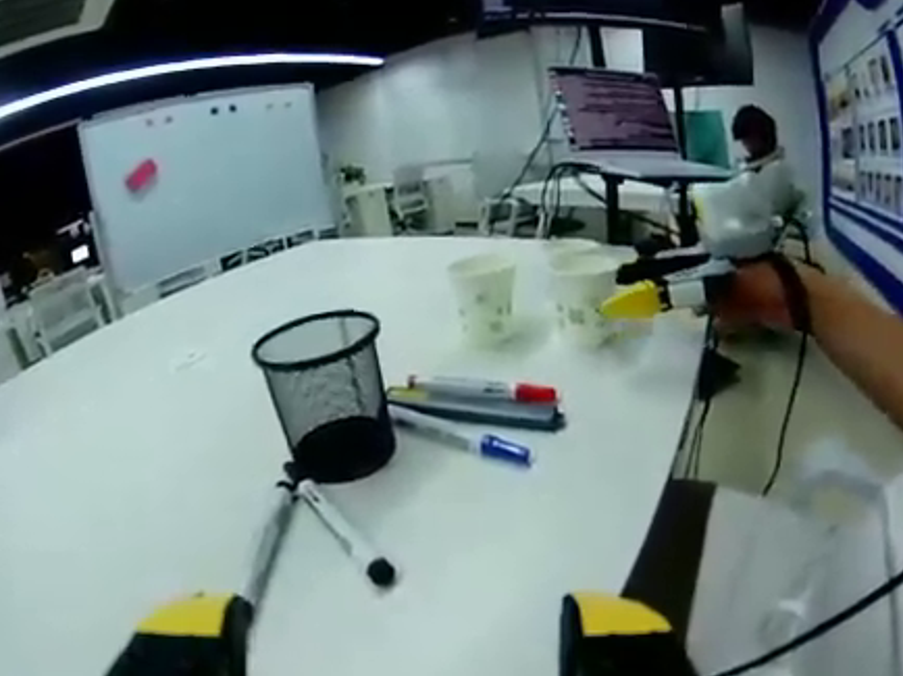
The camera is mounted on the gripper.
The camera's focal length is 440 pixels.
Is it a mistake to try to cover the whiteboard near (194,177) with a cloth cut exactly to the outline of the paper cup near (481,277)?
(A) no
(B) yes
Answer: (B)
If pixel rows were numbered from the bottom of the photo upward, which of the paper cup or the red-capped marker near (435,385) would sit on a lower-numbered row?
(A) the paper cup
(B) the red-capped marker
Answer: (B)
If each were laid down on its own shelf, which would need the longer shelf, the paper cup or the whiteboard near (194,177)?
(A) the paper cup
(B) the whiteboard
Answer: (B)
